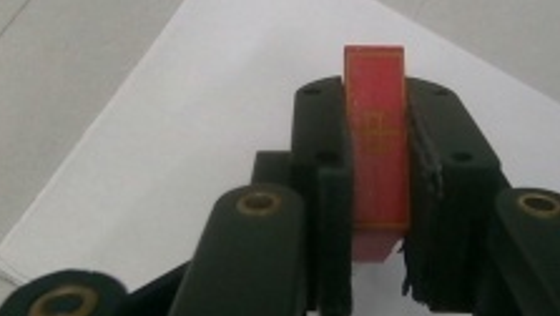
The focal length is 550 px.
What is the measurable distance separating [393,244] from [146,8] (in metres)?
0.094

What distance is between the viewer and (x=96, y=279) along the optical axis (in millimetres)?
70

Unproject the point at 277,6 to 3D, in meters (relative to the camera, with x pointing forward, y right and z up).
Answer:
(0.152, 0.000, 0.042)

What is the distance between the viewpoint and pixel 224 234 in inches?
2.89

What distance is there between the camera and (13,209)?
136mm

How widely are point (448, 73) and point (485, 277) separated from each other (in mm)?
78

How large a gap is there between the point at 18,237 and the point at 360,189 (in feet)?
0.274

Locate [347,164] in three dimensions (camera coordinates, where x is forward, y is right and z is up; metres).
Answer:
(0.085, 0.011, -0.001)

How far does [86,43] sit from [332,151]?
0.291 feet

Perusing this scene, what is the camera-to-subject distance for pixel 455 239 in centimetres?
8.4

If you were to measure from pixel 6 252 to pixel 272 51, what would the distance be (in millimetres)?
81

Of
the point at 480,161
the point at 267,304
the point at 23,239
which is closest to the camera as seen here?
the point at 267,304

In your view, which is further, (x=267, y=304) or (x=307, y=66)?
(x=307, y=66)

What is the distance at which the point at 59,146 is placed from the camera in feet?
0.460

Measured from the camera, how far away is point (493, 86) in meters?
0.145

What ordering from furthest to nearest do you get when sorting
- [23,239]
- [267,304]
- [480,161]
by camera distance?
1. [23,239]
2. [480,161]
3. [267,304]

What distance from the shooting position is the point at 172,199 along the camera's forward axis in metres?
0.136

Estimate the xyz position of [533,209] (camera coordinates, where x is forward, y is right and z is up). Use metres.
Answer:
(0.076, 0.037, -0.007)

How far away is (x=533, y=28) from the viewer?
0.495ft

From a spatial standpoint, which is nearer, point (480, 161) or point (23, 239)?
point (480, 161)

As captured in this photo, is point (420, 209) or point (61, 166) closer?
point (420, 209)

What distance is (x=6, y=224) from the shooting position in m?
0.135

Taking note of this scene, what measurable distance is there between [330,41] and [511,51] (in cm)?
5.1
